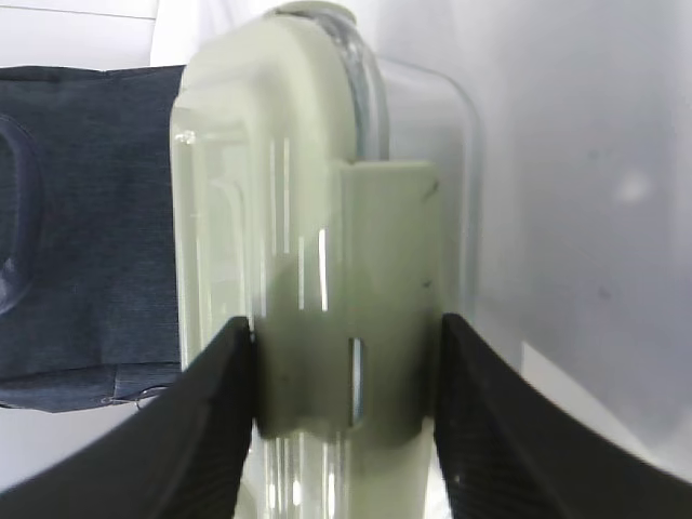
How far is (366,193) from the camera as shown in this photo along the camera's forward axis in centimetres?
8.3

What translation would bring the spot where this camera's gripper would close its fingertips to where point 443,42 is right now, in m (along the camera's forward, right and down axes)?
(0.021, 0.027, -0.078)

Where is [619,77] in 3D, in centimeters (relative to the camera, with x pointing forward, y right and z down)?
(9.6, 4.8, -2.9)

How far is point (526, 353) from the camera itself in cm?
12.3

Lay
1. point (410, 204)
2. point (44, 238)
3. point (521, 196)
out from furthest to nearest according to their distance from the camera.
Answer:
point (44, 238) > point (521, 196) > point (410, 204)

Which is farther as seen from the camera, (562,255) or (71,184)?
(71,184)

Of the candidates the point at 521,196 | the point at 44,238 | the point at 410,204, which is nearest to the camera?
the point at 410,204

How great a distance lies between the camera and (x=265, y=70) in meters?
0.10

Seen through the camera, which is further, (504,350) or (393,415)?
(504,350)

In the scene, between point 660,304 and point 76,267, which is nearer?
point 660,304

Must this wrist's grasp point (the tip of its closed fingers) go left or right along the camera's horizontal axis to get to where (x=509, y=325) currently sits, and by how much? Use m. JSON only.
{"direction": "right", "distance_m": 0.040}

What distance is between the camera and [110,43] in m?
0.79

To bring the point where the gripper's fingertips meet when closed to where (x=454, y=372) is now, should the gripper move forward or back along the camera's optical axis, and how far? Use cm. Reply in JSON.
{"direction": "back", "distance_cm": 2.4}

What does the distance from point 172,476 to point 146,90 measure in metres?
0.37

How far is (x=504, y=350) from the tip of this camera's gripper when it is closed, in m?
0.04

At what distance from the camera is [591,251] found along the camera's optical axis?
104 millimetres

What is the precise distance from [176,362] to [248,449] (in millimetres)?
269

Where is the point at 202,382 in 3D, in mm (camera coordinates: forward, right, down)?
(88, -24, 23)

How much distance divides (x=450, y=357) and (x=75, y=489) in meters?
0.06

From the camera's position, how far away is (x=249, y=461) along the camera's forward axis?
0.363 ft

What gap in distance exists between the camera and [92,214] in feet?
1.09

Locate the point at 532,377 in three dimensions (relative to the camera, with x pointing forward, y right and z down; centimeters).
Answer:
(12.2, 4.2, 3.1)

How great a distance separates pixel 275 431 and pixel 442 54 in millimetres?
103

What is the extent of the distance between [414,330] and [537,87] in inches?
2.37

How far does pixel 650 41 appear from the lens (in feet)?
0.29

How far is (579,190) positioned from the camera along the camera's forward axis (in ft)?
0.35

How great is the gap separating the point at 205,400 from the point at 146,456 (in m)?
0.01
